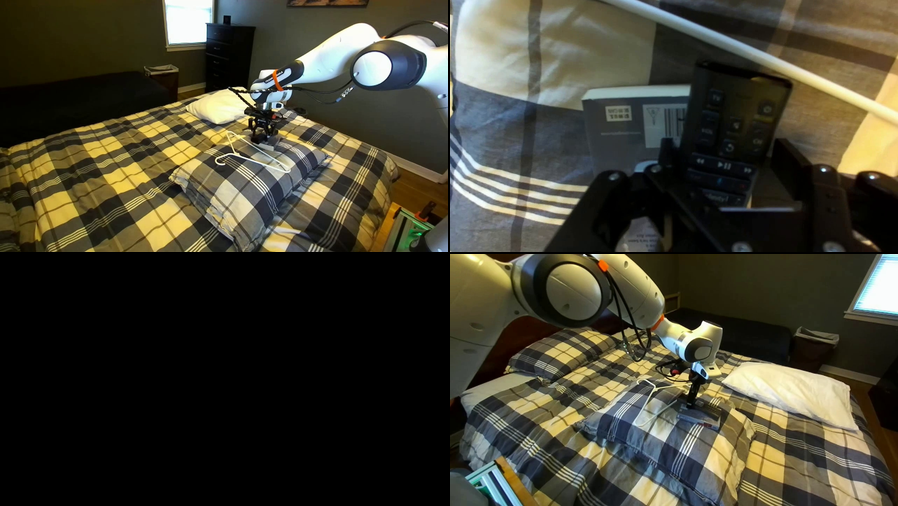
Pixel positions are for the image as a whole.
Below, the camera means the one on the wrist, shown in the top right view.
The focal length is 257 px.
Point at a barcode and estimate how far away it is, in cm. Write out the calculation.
Position in the image: (674, 122)
Opposite edges: (675, 108), (675, 137)
Size in the image = 137 - 108 = 29 px
True size ≈ 1.8 cm
Depth = focal length · true size / size in the image = 257 · 1.8 / 29 = 16.0 cm
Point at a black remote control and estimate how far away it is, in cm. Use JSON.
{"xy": [735, 122], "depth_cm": 13.5}
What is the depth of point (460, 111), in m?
0.204
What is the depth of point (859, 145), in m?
0.176
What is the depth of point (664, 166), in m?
0.126
